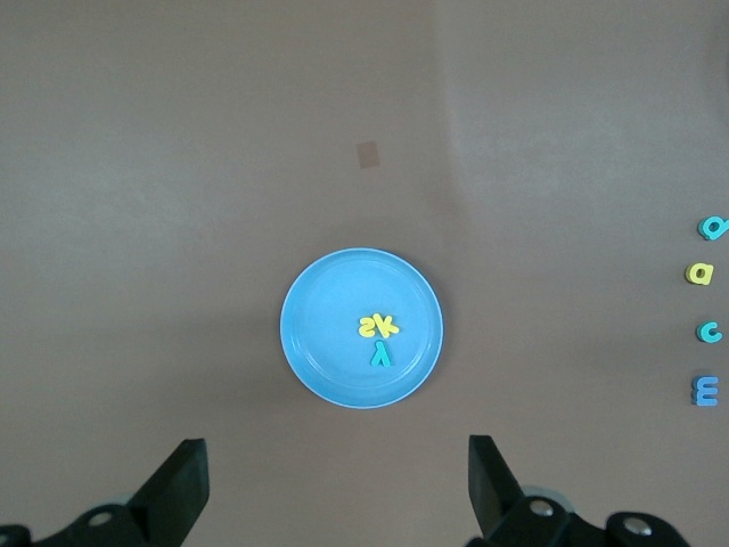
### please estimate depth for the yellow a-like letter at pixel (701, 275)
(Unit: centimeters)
Approximately 52.0 cm.

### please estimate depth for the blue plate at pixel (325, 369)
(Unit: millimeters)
Approximately 561 mm.

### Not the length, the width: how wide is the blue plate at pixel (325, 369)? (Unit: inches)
Approximately 7.9 in.

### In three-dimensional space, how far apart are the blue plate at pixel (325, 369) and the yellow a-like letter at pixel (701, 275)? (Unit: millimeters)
Approximately 468 mm.

